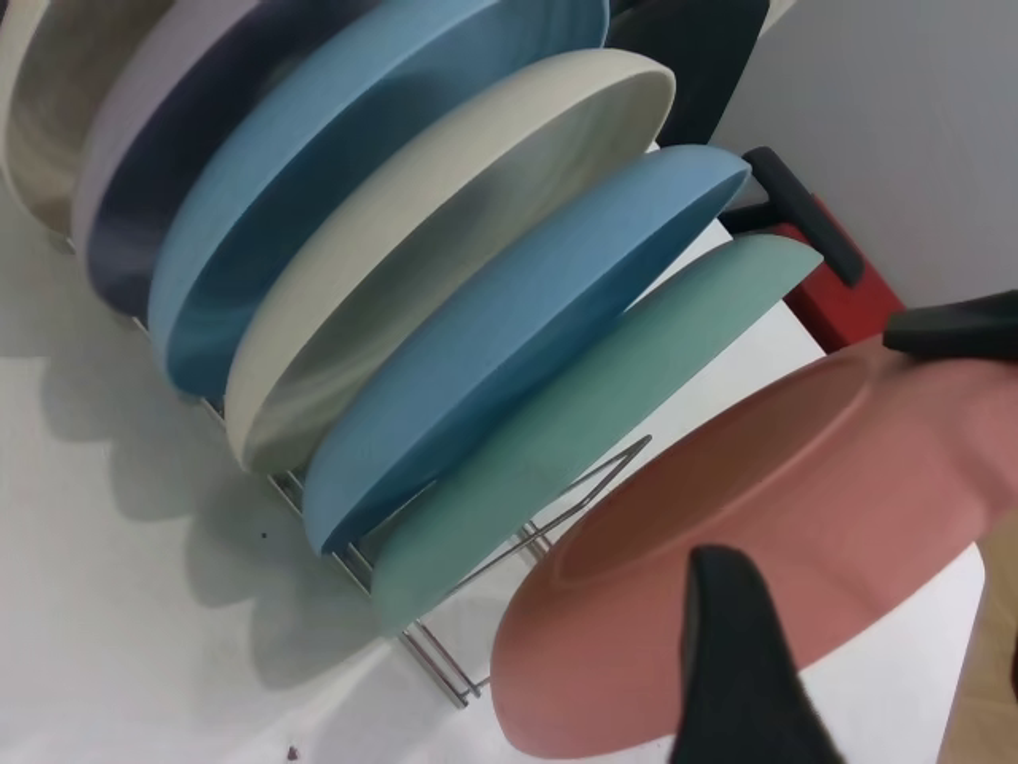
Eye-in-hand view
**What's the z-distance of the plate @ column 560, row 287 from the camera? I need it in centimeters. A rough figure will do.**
It's about 27 cm away.

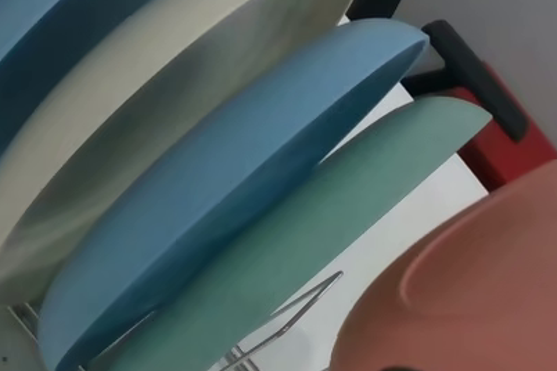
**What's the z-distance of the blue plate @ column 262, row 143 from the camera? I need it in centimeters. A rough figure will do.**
It's about 27 cm away.

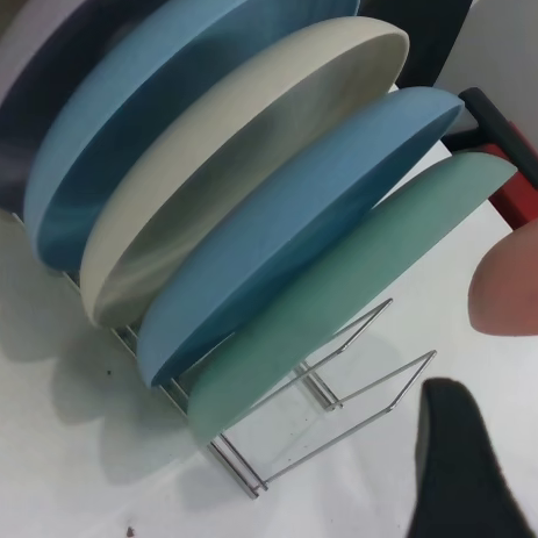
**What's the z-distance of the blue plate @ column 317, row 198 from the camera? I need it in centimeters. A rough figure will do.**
It's about 27 cm away.

